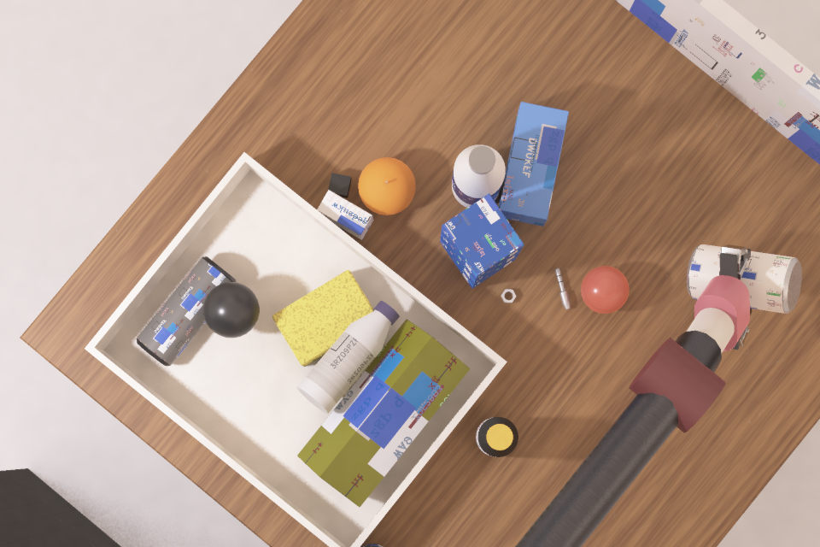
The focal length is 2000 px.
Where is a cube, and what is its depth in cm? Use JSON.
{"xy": [340, 185], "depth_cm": 243.6}
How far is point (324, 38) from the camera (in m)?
2.475
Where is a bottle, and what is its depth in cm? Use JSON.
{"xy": [477, 174], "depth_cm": 225.3}
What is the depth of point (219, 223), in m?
2.454
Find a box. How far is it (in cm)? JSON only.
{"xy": [383, 413], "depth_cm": 234.4}
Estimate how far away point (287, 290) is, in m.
2.447
